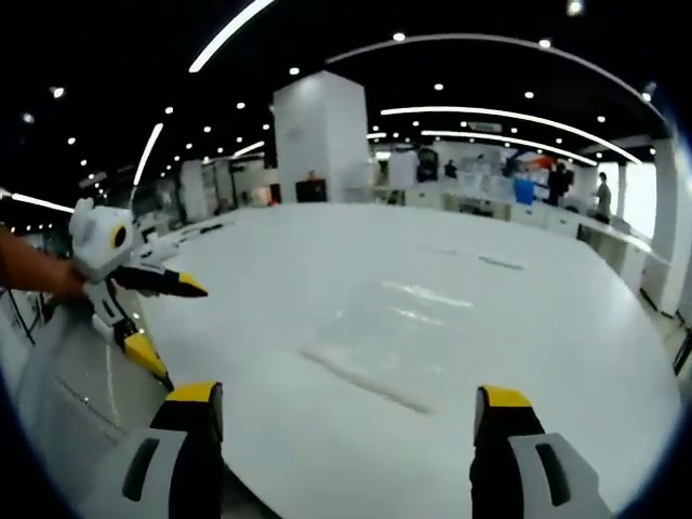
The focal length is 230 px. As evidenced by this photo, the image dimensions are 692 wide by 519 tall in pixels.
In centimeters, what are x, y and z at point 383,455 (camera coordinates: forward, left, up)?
(14.2, -2.9, -14.6)

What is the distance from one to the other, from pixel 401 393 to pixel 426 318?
0.135 meters

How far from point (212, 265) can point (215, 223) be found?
77.9 cm

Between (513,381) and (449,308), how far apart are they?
15.6 centimetres

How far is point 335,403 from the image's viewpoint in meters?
0.195

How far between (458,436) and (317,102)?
3116 mm

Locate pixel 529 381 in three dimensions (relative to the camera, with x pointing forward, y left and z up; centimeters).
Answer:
(17.6, -20.6, -11.9)

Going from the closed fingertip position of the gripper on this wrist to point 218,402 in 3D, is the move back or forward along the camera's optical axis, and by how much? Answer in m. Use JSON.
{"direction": "back", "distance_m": 0.044}

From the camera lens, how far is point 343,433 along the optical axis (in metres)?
0.165

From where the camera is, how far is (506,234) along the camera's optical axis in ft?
2.296

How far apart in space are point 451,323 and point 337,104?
3042 mm

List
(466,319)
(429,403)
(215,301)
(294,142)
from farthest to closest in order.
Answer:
(294,142), (215,301), (466,319), (429,403)

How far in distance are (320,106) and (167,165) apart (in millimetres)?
3803

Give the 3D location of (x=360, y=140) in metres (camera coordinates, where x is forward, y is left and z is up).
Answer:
(2.744, -0.187, 1.871)

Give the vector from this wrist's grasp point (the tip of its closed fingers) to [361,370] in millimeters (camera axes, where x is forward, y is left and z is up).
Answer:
(106, -5, -47)

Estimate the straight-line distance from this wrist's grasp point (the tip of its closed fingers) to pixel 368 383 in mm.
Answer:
104

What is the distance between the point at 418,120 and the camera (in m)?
4.264

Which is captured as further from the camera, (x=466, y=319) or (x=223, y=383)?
(x=466, y=319)

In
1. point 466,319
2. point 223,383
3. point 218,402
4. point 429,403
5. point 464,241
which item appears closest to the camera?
point 218,402

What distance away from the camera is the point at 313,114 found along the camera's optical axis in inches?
90.86

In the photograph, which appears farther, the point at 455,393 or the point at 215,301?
the point at 215,301

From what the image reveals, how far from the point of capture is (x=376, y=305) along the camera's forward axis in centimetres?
34.6

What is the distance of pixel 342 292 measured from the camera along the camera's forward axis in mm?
388

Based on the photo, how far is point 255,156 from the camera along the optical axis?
4.730m

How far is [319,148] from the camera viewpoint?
2.446 m

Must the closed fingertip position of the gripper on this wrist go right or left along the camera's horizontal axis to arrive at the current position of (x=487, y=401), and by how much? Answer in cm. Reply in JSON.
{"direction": "right", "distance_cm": 4.8}

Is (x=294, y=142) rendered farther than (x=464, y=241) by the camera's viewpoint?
Yes
